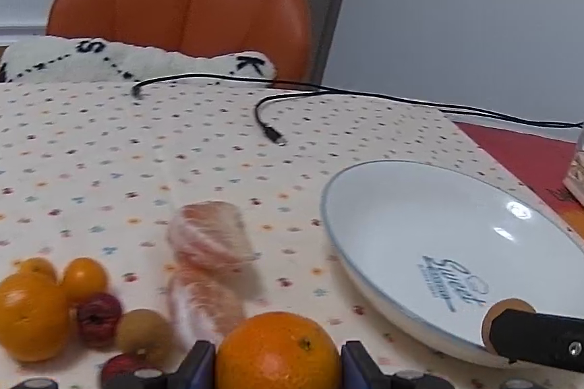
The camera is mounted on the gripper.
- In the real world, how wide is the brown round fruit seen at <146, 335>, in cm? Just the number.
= 2.6
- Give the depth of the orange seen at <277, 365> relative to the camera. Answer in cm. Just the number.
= 12.9
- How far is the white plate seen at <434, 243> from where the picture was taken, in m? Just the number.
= 0.353
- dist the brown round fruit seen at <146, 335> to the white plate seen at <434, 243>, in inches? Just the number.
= 8.9
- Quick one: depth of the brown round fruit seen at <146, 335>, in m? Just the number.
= 0.209
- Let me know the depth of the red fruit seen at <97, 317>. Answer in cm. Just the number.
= 21.7
